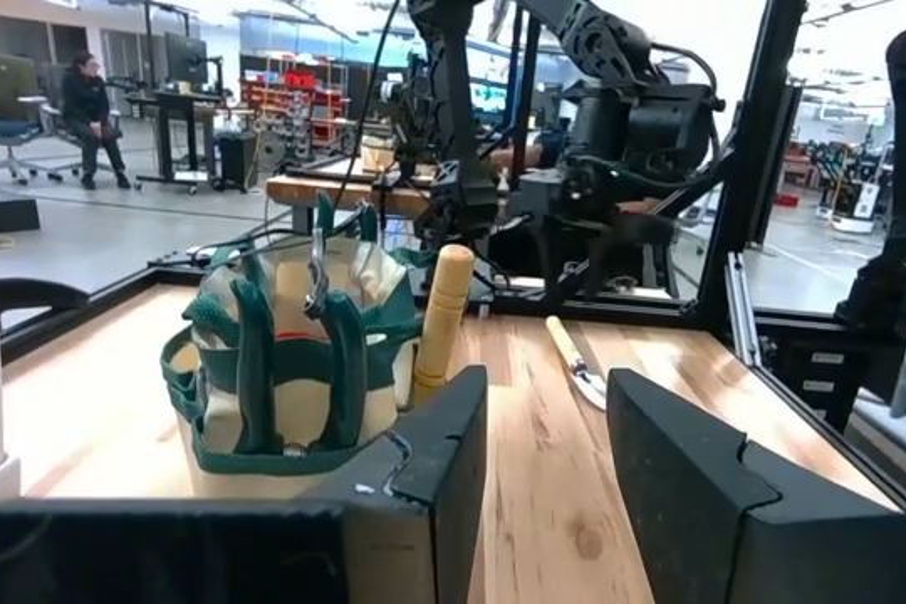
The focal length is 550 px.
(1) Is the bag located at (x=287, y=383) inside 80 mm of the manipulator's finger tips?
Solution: no
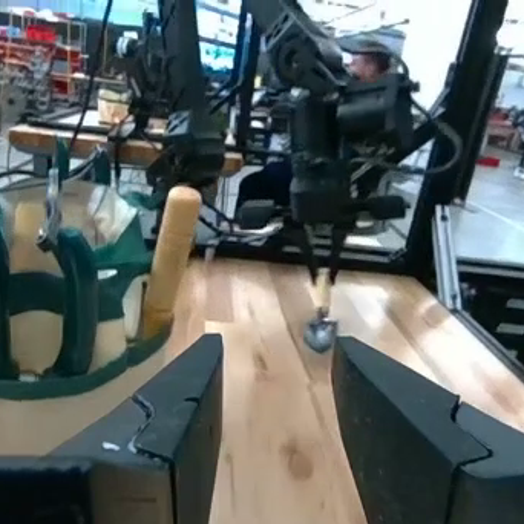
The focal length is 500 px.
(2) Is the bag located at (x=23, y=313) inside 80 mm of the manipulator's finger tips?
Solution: no
